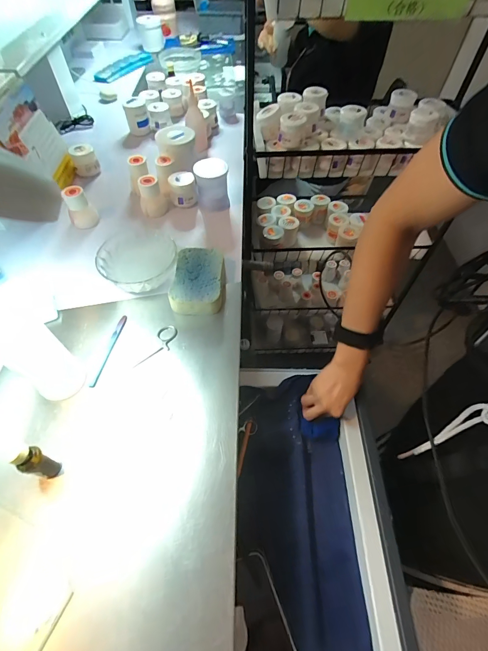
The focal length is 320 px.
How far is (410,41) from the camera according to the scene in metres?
1.014

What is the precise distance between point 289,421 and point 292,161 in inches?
20.31

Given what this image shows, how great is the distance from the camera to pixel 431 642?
0.584 meters

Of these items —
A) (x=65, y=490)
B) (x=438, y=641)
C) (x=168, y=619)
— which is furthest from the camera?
(x=438, y=641)

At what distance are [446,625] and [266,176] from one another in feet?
3.055

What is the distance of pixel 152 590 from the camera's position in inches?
12.24

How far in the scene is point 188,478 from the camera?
36.3 centimetres

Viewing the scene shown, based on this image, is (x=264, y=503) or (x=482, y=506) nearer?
(x=482, y=506)

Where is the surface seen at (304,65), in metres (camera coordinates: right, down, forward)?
(0.192, -0.821, 1.019)

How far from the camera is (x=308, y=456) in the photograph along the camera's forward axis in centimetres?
54.7

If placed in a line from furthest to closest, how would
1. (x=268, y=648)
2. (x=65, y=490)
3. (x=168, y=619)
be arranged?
(x=268, y=648), (x=65, y=490), (x=168, y=619)

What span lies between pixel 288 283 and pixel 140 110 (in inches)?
24.61

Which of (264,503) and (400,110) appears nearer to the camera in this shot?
(264,503)

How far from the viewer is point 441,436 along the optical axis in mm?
471

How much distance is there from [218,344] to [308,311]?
676mm

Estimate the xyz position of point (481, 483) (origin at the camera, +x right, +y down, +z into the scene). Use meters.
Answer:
(0.278, 0.185, 0.378)

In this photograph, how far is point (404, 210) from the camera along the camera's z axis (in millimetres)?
349

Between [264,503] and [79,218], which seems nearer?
[264,503]

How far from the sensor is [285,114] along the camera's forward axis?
618mm

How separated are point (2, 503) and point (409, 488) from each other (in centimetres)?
58.3

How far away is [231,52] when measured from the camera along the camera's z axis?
1099mm

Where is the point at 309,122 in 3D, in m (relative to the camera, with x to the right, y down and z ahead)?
(0.129, -0.401, 0.637)

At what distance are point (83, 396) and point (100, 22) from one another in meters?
1.374
